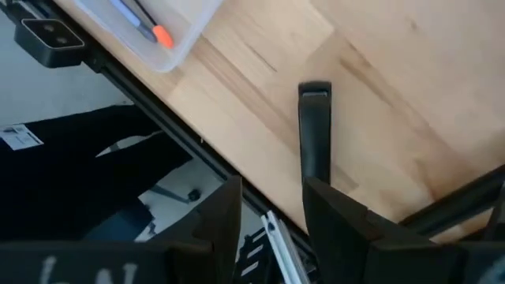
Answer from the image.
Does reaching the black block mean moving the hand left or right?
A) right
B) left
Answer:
A
